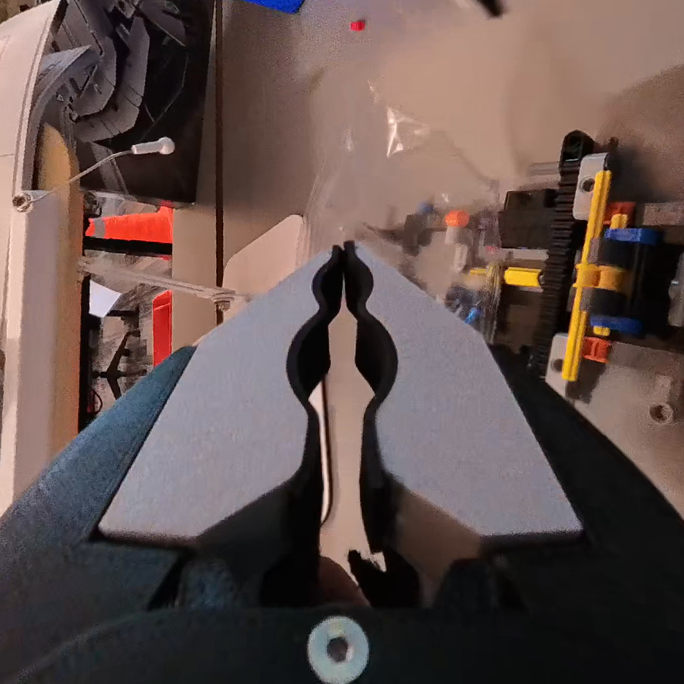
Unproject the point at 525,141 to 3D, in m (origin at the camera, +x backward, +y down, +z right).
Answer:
(-0.213, -0.089, 0.081)

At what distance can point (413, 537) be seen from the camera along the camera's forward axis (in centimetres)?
7.2

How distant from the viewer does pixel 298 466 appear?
0.242 ft

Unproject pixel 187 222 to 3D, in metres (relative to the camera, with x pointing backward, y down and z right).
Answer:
(-0.597, -0.150, -0.187)

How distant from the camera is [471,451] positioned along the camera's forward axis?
76 millimetres

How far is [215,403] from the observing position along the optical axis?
0.08 m

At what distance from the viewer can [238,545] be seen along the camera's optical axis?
0.07 metres

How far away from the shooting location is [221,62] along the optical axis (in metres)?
0.51

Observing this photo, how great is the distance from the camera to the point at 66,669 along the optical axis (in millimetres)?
51

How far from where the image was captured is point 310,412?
0.271ft

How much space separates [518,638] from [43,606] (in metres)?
0.05

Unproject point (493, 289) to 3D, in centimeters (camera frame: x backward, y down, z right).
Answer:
(-22.6, -2.6, 6.9)

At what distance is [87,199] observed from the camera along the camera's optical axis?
3.79 m
